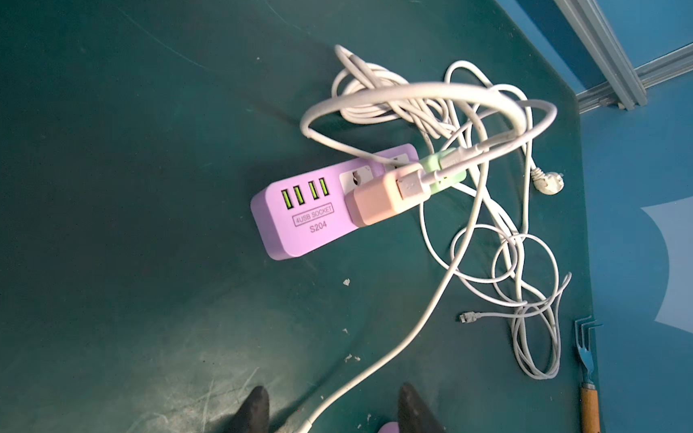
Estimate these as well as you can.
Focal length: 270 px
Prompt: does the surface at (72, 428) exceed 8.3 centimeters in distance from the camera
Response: yes

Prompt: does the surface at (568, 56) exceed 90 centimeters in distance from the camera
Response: no

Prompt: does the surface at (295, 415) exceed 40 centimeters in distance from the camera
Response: no

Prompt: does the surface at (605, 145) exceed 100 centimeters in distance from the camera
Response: no

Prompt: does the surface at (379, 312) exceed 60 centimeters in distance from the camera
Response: no

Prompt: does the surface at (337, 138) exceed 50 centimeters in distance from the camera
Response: no

